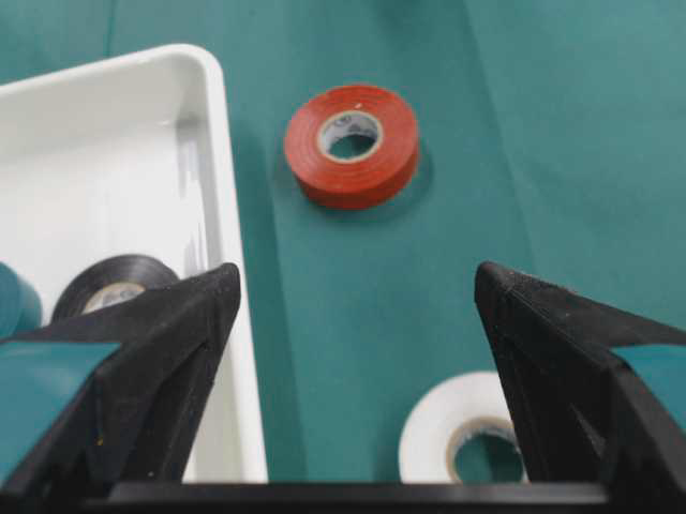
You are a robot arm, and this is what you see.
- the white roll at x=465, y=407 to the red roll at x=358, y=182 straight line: 130 millimetres
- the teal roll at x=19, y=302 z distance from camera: 352 millimetres
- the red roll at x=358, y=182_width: 74 millimetres
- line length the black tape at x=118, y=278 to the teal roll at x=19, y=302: 53 millimetres
